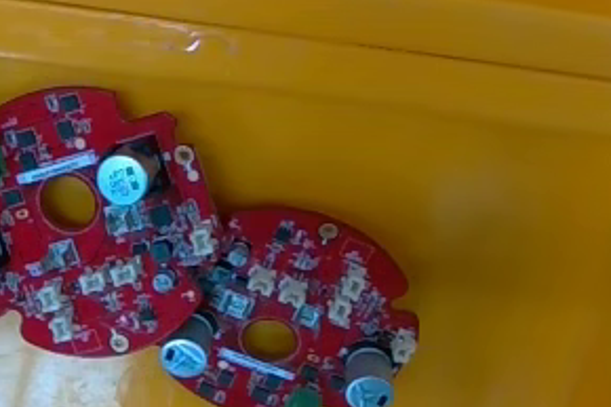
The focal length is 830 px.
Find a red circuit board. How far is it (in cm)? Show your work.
Pixel: (104, 285)
Edges: (30, 93), (130, 350)
Size in the image = √((130 − 30)² + (350 − 93)²) = 276 px
Real size ≈ 9.3 cm
Distance = focal length × real size ÷ size in the image = 830 × 9.3 ÷ 276 = 28.0 cm
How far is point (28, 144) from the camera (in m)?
0.261
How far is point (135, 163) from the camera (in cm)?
24.4
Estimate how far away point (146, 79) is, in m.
0.263
